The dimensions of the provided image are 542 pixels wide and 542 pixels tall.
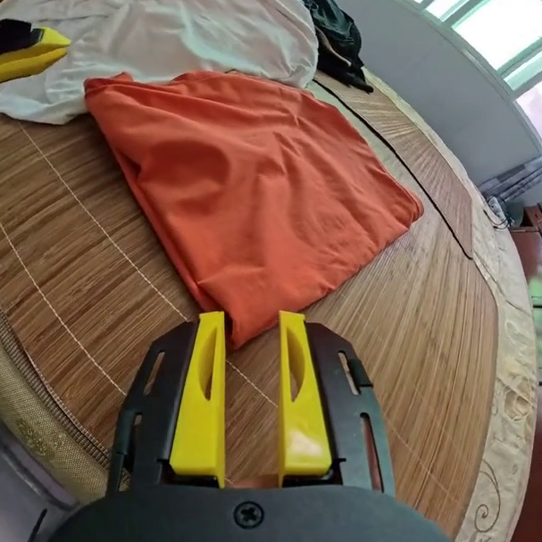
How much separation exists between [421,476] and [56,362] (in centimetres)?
41.7

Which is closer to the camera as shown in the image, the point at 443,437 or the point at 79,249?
the point at 79,249

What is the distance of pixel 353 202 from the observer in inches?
12.96

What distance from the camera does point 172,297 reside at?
0.181m

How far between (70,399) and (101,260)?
0.346 ft

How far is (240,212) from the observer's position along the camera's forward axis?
23.2 cm

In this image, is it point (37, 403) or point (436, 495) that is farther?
point (436, 495)

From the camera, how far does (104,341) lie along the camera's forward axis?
0.143 metres

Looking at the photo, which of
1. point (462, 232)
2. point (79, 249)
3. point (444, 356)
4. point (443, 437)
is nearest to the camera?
point (79, 249)

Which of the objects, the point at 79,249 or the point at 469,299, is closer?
the point at 79,249

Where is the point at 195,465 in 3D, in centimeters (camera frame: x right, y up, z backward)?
(-1.9, -5.0, -5.0)

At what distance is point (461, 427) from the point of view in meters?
0.298

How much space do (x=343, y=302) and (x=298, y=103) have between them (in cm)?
31.5

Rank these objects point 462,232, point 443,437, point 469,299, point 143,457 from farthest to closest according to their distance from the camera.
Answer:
point 462,232 > point 469,299 > point 443,437 > point 143,457

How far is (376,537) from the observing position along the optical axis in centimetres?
3.0

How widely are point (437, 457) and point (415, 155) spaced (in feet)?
2.522

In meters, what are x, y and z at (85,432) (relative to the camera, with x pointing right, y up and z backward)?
(-0.121, -0.099, -0.110)

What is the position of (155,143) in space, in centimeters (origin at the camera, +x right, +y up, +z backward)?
(-9.7, 11.7, -19.7)

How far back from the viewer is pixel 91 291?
15.4 cm

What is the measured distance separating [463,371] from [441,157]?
3.288 ft

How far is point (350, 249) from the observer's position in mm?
291

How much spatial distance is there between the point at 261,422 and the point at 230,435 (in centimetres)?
2.8

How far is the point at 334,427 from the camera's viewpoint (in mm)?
63
